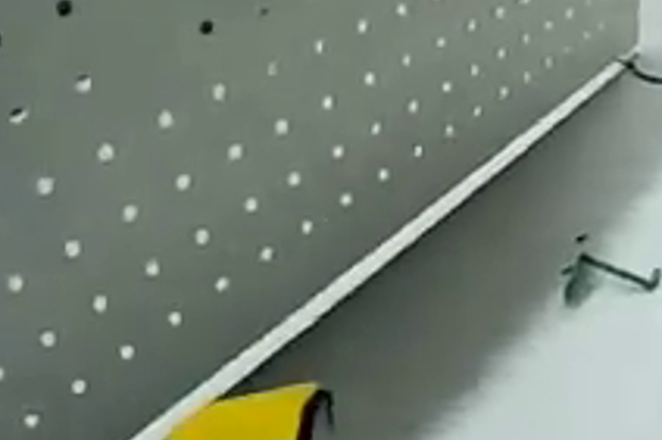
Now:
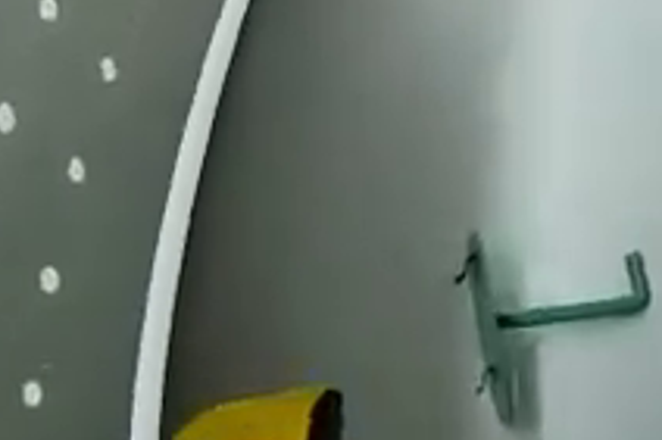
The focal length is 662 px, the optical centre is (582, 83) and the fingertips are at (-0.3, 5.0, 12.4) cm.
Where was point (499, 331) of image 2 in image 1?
[582, 261]
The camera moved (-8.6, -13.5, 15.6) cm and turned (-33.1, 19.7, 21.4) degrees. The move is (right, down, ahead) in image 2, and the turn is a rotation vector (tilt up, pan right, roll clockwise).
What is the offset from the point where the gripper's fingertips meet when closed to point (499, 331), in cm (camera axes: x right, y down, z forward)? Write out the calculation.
Same point in image 1: (582, 261)
Lens distortion: significant, but it mostly cancels in the depth
Corrected for the turn = (582, 261) rotated by (33.1, -19.7, -21.4) degrees = (337, -95)
Shift in y = -95 - 331 = -426 px
Pixels from centre = -95 - 83 = -178 px
Depth = (focal length * move down - pixels from centre * move ahead) / shift = (662 * (-13.5) - (-178) * 15.6) / (-426) = (-8937 - (-2776.8)) / (-426) = -6160.2 / (-426) = 14.5 cm
Right of the camera ~ -1.9 cm
Down from the camera ~ 5.7 cm
From the fingertips = (right, down, depth) - fingertips = (-1.9, 5.7, 14.5) - (-0.3, 5.0, 12.4) = (-1.6, 0.7, 2.1) cm
Between the fingers? no
